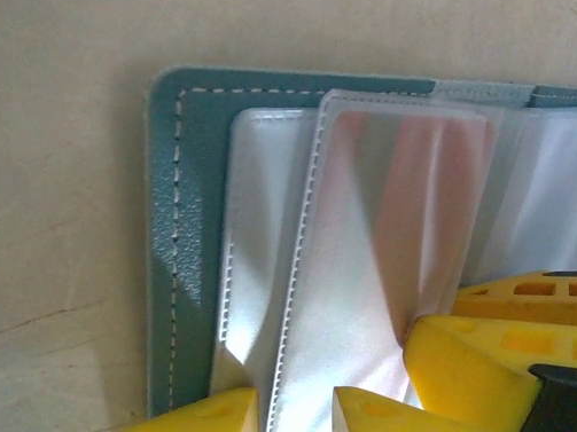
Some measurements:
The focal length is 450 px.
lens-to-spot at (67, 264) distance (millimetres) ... 65
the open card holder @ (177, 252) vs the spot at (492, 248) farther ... spot at (492, 248)
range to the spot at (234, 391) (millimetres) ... 84
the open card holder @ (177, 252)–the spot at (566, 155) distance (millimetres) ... 131
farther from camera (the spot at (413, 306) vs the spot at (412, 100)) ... spot at (413, 306)
